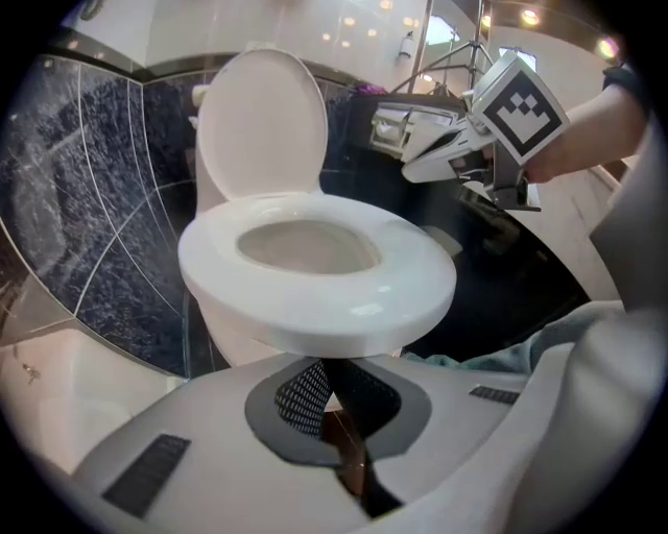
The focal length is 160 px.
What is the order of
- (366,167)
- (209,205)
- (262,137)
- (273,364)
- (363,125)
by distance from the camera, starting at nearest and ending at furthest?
1. (273,364)
2. (262,137)
3. (209,205)
4. (363,125)
5. (366,167)

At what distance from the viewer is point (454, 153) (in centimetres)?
11.6

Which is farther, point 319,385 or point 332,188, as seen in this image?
point 332,188

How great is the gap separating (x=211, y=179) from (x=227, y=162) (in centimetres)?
6.1

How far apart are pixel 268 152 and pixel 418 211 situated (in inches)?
31.05

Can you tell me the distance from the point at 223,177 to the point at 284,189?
171 mm

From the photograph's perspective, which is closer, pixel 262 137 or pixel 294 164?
pixel 262 137

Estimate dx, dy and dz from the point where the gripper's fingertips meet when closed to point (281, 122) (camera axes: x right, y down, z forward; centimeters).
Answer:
(-14.4, -44.2, 22.3)

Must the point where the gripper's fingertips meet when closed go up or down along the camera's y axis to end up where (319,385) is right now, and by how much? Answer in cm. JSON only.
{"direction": "down", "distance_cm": 2.4}

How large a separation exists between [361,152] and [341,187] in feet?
0.71

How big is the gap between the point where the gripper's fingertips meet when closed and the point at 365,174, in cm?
94.8

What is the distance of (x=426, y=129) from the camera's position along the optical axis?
0.34m

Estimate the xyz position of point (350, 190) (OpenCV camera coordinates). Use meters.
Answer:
(0.110, -0.436, 0.869)

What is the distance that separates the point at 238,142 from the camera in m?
0.31

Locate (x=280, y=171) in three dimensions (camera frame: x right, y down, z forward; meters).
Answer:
(-0.146, -0.267, 0.402)

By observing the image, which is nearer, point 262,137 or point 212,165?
point 212,165

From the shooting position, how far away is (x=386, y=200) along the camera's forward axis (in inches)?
36.66

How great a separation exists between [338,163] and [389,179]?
1.085ft

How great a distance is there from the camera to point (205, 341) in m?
0.47

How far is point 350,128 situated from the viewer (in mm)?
588

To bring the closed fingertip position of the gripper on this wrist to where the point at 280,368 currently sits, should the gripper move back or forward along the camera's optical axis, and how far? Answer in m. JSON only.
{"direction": "back", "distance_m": 0.037}

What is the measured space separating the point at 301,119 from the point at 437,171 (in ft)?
1.39

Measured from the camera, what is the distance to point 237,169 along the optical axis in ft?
1.12

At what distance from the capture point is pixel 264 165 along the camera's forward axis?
373 mm

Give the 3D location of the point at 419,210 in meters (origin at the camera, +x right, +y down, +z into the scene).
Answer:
(0.489, -0.306, 0.790)

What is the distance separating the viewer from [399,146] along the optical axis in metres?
0.43

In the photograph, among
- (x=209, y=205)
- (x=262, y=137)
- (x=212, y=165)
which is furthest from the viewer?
(x=209, y=205)
